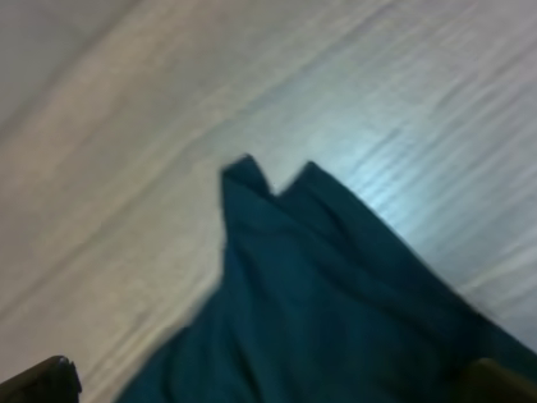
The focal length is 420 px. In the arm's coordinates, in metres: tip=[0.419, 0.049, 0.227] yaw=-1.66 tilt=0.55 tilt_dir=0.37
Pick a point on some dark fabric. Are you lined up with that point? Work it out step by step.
Dark fabric: pixel (312, 366)
Where the gripper would land: (350, 293)
Error right in the picture ~ -0.029 m
Error up in the picture ~ -0.056 m
Picture right, in the arm's axes = (cos(yaw), sin(yaw)) = (cos(-1.66), sin(-1.66)) = (-0.089, -0.996)
Picture up, in the arm's axes = (-sin(yaw), cos(yaw)) = (0.996, -0.089)
Move = error right * picture right + error up * picture up = -0.029 * (-0.089, -0.996) + (-0.056) * (0.996, -0.089) = (-0.053, 0.034) m
New position = tip + move = (0.419, 0.049) + (-0.053, 0.034) = (0.366, 0.083) m
Distance to move = sqrt((-0.053)**2 + 0.034**2) = 0.063 m
Lined up (within 0.02 m)? 0.063 >= 0.02, so no
